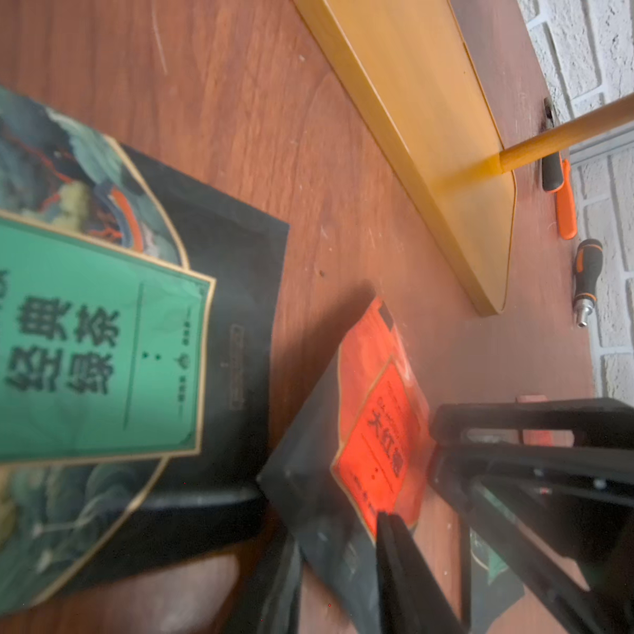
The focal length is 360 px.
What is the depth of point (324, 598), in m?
0.106
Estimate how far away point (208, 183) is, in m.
0.092
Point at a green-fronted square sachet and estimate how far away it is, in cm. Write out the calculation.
Pixel: (24, 344)
Edge pixels: (28, 222), (28, 460)
Apparent size = 460 − 222 = 238 px
Actual size ≈ 3.7 cm
Distance from the camera = focal length × actual size ÷ apparent size = 360 × 3.7 ÷ 238 = 5.6 cm
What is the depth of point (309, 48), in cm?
12.9
